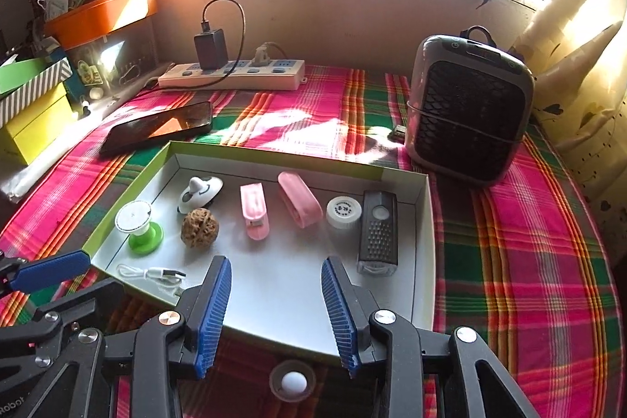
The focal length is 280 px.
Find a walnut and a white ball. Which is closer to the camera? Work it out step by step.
Walnut: at (201, 230), depth ≈ 20.1 cm
White ball: at (294, 382), depth ≈ 11.6 cm
Compare the depths: 11.6 < 20.1
Closer: white ball
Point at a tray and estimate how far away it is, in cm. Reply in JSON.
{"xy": [276, 304], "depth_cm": 17.8}
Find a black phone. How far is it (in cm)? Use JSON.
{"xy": [188, 120], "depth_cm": 34.4}
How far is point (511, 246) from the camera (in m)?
0.18
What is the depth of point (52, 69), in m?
0.33
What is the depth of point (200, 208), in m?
0.23
